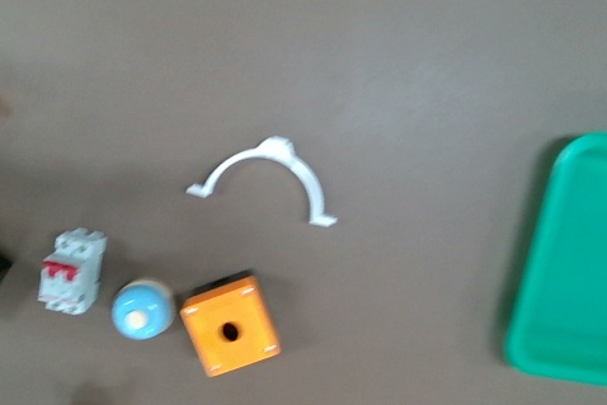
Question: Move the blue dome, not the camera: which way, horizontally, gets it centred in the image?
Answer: right

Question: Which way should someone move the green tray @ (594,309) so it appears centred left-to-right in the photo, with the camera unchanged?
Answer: left

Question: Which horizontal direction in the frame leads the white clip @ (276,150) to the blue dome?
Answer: left

